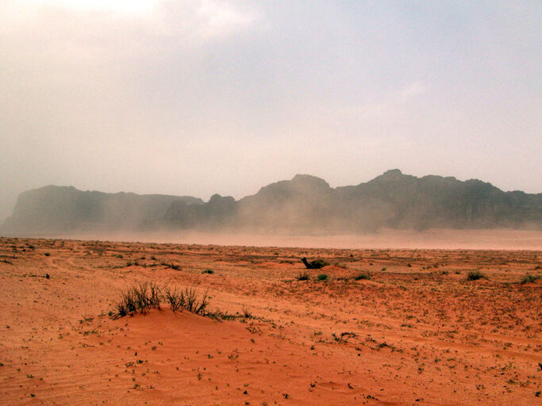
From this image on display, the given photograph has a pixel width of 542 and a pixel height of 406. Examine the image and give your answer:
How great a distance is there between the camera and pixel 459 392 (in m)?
6.88

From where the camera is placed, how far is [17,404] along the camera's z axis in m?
5.47

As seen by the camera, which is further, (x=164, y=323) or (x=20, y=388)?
(x=164, y=323)

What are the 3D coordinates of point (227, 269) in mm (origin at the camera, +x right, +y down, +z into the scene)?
(-4264, 6497, 33909)

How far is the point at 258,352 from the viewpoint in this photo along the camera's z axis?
8.15 meters

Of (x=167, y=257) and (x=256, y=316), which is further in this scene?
(x=167, y=257)

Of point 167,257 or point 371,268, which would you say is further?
point 167,257

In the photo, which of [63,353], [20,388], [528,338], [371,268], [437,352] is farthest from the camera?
[371,268]

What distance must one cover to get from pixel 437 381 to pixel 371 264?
124 feet

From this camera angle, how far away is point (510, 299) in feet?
56.3

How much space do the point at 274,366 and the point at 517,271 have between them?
36380mm

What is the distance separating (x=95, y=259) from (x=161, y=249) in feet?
89.8

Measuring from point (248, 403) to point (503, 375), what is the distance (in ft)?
19.9

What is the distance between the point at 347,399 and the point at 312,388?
0.68 metres

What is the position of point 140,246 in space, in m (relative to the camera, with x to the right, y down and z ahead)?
(-26.59, 8.86, 70.40)

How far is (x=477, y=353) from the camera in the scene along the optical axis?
31.9 ft

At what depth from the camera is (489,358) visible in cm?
931

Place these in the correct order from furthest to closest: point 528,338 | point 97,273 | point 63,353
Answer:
point 97,273 > point 528,338 > point 63,353

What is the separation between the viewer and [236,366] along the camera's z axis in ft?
24.1

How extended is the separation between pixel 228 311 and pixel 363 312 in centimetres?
577

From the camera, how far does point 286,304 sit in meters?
16.3

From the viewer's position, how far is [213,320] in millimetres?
10154

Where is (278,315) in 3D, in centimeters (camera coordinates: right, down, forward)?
(27, 438, 1345)
